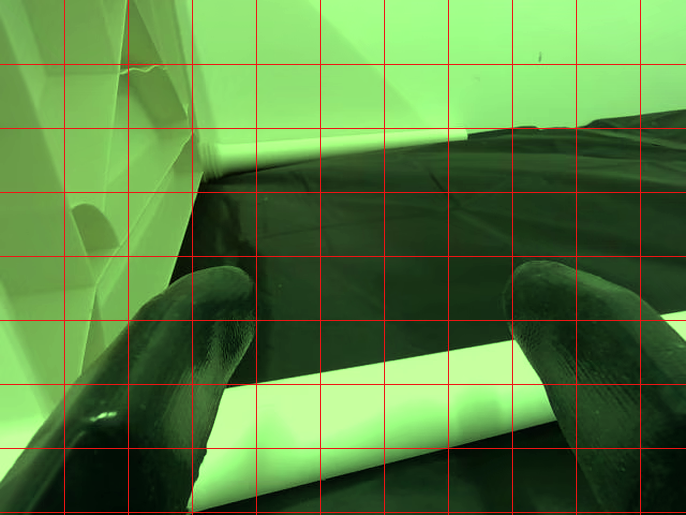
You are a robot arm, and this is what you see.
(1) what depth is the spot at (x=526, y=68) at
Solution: 26.1 inches
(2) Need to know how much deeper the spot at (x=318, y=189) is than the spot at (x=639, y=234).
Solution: 6.7 inches
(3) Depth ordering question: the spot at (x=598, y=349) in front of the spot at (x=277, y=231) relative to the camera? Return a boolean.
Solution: true
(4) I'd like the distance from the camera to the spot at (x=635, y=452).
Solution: 2.4 inches
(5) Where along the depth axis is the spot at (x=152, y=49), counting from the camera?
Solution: 15.3 inches
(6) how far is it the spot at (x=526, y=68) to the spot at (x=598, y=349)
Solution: 28.1 inches
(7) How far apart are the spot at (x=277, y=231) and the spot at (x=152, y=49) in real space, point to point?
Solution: 8.0 inches
